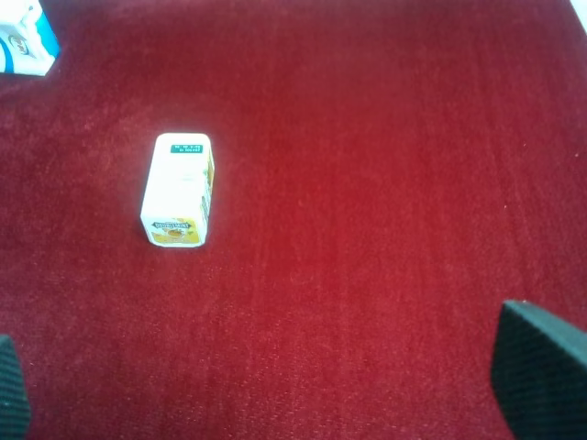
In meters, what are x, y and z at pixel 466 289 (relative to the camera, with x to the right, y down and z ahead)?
(0.117, 0.040, 0.397)

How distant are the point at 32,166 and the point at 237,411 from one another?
0.270 m

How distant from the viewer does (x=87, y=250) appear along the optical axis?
1.373 ft

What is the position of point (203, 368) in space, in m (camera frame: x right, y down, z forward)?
(-0.062, 0.089, 0.367)

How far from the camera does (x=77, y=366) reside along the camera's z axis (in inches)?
14.55

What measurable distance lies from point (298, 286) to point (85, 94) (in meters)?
0.279

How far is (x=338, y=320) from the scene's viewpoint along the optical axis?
384 mm

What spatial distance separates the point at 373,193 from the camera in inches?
17.50

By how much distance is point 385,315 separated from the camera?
0.386 meters

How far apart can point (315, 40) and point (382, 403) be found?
0.361 meters

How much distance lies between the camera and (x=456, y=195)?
0.443m

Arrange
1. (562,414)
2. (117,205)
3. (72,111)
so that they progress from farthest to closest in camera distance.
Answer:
1. (72,111)
2. (117,205)
3. (562,414)

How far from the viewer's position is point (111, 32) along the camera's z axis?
22.47 inches

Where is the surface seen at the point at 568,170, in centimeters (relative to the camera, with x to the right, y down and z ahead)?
(21.6, -4.9, 45.5)

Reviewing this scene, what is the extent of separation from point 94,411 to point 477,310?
25.8 cm

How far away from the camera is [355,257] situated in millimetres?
412

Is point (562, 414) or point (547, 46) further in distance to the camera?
point (547, 46)

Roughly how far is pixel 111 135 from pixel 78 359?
0.663ft

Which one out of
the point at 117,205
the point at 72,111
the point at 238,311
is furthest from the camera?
the point at 72,111

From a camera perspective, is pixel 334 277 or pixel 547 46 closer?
pixel 334 277

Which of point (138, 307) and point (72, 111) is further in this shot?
point (72, 111)

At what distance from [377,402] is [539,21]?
1.400ft

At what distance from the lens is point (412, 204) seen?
43.8 cm
